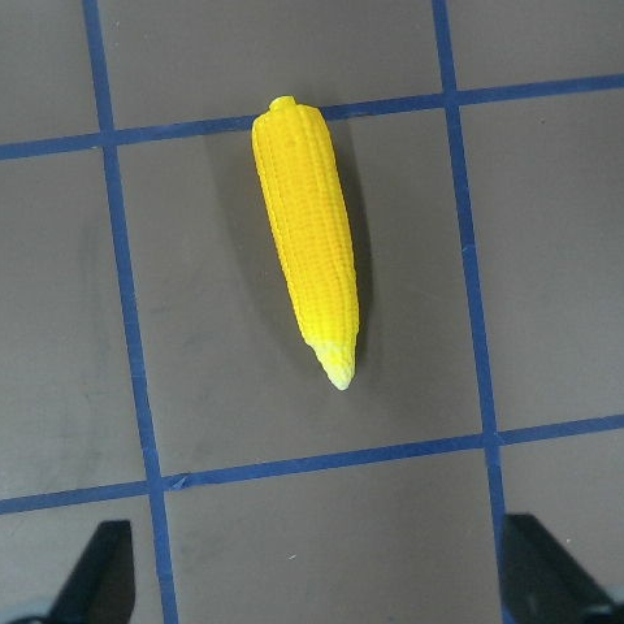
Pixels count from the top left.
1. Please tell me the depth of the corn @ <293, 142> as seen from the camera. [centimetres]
about 35.8 centimetres
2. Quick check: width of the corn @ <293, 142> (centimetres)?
about 4.5 centimetres
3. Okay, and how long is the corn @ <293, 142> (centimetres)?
about 18.4 centimetres
